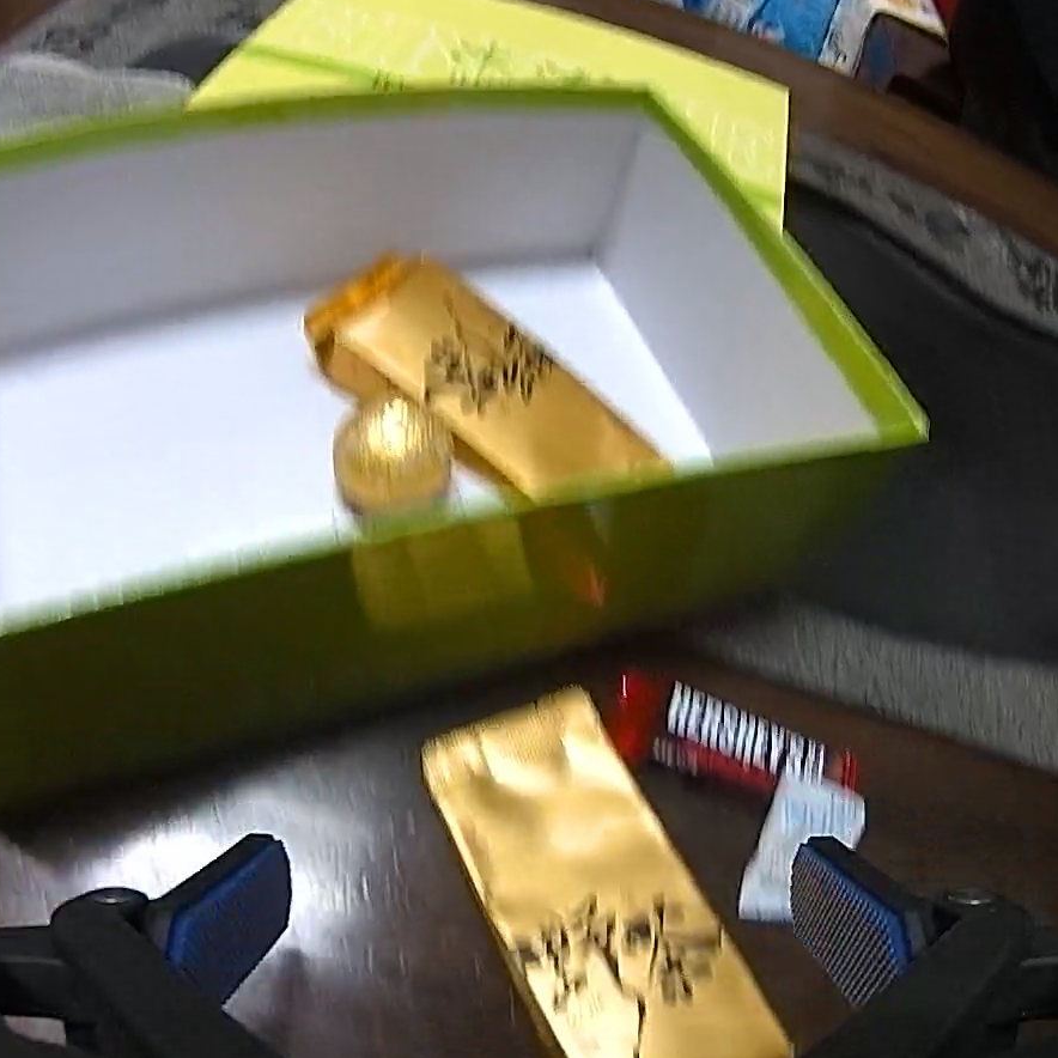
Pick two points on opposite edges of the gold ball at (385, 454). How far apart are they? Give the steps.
Physical size ≈ 3.8 cm
Edges: (333, 465), (452, 442)
Size in the image = √((452 − 333)² + (465 − 442)²) = 121 px
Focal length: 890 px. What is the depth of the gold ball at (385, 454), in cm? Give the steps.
Distance from the camera = focal length × physical size / size in the image = 890 × 3.8 / 121 = 28.0 cm
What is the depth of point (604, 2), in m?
0.530
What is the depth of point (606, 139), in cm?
31.7
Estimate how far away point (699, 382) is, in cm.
33.4
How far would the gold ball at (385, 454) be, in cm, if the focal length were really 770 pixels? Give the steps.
Distance from the camera = focal length × physical size / size in the image = 770 × 3.8 / 121 = 24.2 cm
